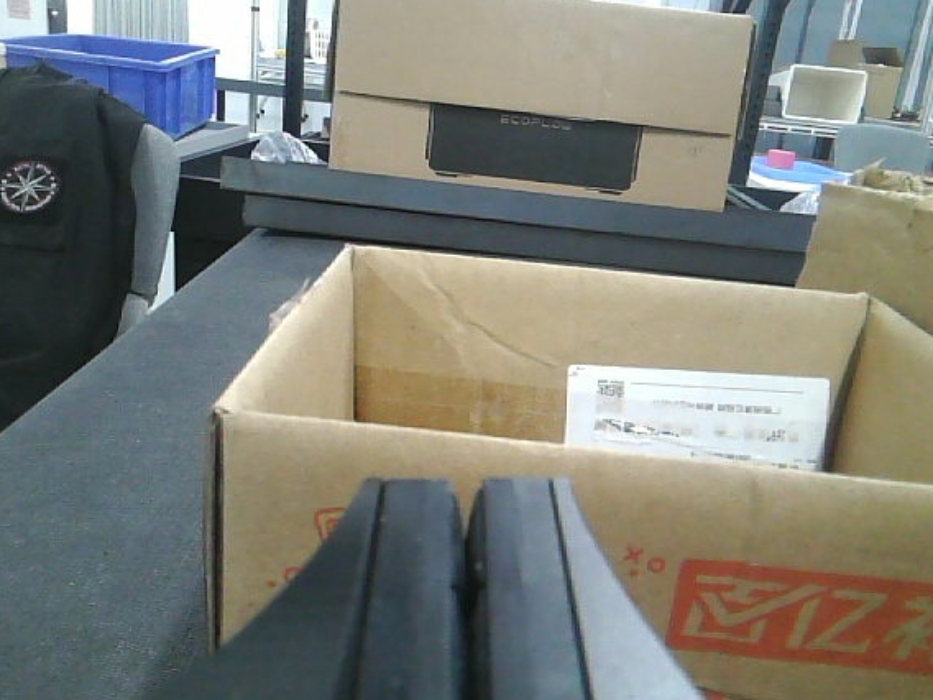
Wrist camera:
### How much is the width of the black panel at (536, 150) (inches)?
3.1 in

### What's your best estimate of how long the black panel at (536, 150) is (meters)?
0.242 m

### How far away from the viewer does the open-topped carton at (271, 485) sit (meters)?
0.198 m

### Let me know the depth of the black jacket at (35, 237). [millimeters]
1024 mm

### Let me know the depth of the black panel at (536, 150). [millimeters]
936 mm

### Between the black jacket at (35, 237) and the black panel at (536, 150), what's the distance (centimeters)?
63.3 cm

